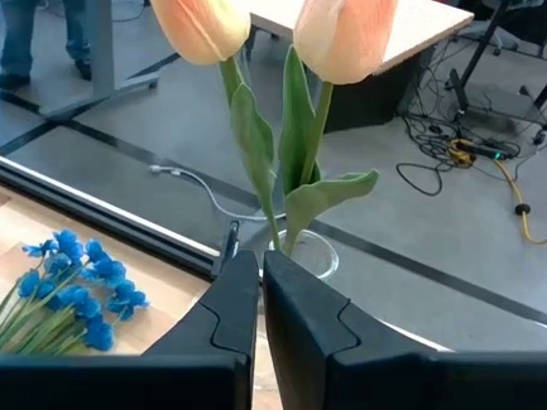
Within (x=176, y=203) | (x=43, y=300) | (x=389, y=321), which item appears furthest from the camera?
(x=176, y=203)

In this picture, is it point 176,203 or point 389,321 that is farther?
point 176,203

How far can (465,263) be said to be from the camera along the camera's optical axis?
1.78 metres

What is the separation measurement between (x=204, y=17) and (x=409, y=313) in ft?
5.03

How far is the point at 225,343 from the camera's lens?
2.37 inches

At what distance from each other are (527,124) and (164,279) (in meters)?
3.07

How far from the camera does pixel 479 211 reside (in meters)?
2.07

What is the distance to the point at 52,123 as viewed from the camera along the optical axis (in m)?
1.95

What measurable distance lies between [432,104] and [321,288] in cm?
303.6

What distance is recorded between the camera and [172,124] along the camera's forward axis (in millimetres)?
2139

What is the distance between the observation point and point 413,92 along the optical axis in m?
2.66

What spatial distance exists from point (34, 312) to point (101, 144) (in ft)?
5.68

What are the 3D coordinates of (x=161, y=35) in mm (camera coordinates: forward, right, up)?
(2992, -840, 1267)

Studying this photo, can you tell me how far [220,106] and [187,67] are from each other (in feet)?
1.73

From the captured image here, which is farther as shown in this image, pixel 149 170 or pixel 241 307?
pixel 149 170

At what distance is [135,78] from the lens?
2.39m

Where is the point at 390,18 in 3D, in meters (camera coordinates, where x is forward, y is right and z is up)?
(0.129, 0.036, 0.057)

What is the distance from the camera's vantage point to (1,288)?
1.172 ft

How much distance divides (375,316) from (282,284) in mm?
1484

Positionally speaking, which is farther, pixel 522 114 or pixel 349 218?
pixel 522 114

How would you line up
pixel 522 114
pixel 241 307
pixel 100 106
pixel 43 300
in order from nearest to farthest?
pixel 241 307 → pixel 43 300 → pixel 100 106 → pixel 522 114

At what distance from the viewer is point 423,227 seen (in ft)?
6.21

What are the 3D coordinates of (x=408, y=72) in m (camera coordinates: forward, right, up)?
(2.350, 0.739, 0.733)
